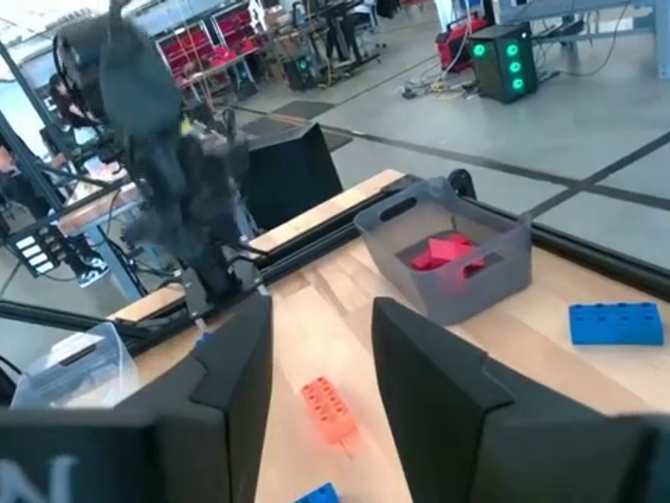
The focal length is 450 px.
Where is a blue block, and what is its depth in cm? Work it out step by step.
Location: (606, 323)
Edge pixels: (616, 303), (616, 344)
Size in pixels = 344 - 303 = 41 px
Actual size ~ 3.5 cm
Depth = focal length * actual size / size in pixels = 450 * 3.5 / 41 = 38.4 cm
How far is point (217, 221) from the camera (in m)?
0.51
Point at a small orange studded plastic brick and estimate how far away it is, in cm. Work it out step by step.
Location: (327, 405)
Edge pixels: (313, 382), (343, 436)
Size in pixels = sqrt((343 - 313)**2 + (436 - 382)**2) = 62 px
Actual size ~ 6.3 cm
Depth = focal length * actual size / size in pixels = 450 * 6.3 / 62 = 45.7 cm
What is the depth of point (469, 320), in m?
0.48
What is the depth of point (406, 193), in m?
0.64
